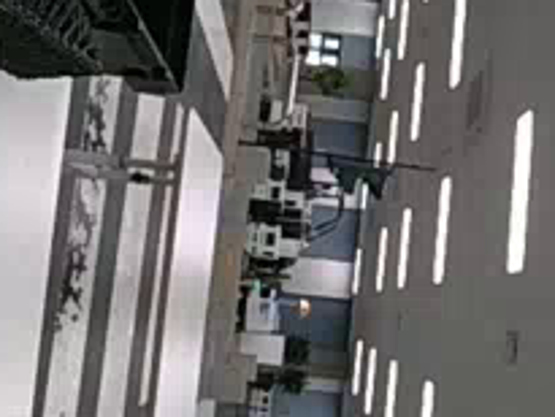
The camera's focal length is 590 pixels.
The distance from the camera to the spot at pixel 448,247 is 6.65 meters.
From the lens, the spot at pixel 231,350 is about 9.01 meters away.
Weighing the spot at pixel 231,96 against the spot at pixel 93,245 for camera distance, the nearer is the spot at pixel 93,245.
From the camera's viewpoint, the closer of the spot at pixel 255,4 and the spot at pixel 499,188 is the spot at pixel 499,188.
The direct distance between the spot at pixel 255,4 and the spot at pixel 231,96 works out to 1.22 meters.
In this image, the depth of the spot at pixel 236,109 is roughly 7.03 meters.
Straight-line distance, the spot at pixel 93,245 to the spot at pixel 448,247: 4.67 meters.
